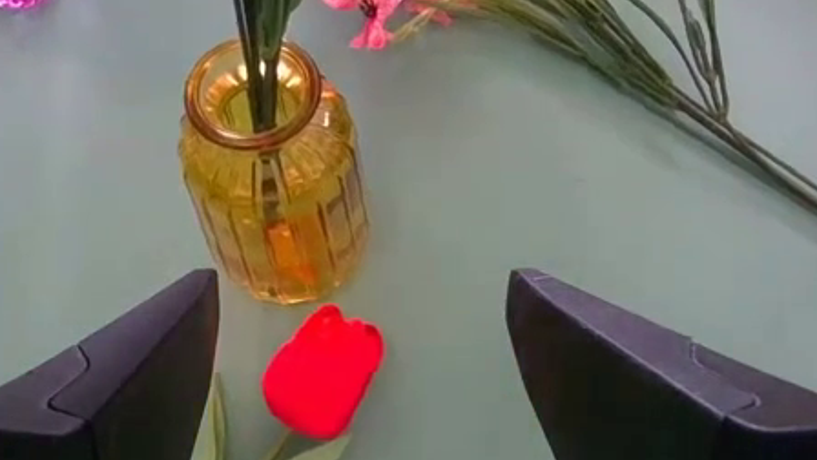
Between saying the yellow vase near (274, 179) is on the photo's right and saying it is on the photo's left, which is accurate, the first or the second?
The second.
If the photo were read like a map with north at the top, which of the yellow vase near (274, 179) or the red tulip near (318, 376) would be further south?
The red tulip.
If each object's y is its pixel distance from the top edge of the image, which is farther from zero, the yellow vase near (274, 179) or the red tulip near (318, 376)?
The red tulip.
